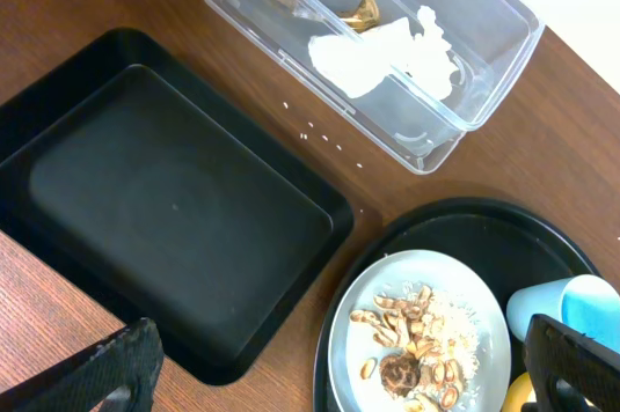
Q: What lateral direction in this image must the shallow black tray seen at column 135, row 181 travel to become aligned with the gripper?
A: right
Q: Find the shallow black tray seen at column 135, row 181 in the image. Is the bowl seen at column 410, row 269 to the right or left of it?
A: right
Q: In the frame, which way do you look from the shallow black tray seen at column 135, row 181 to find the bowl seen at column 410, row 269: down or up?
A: down
